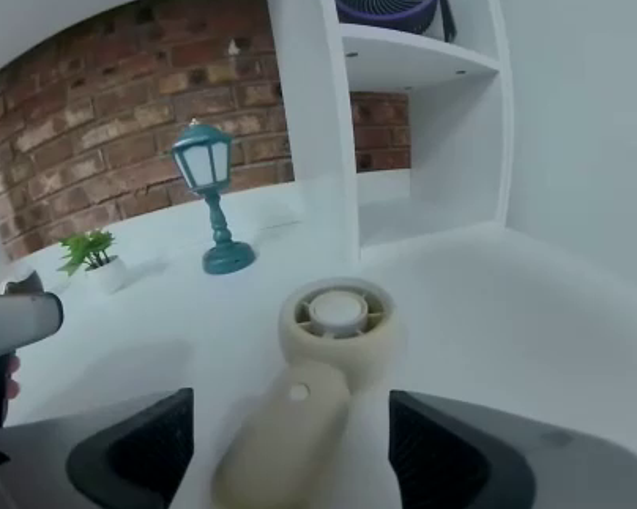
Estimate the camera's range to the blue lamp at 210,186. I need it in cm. Around 25.9cm.
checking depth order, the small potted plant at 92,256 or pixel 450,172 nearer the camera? The small potted plant at 92,256.
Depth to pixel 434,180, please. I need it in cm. Around 45.9cm.
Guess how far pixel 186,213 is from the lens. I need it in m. Around 0.410m.
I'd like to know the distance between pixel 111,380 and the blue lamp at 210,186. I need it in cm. Around 22.5cm.
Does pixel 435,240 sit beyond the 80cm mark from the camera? No.
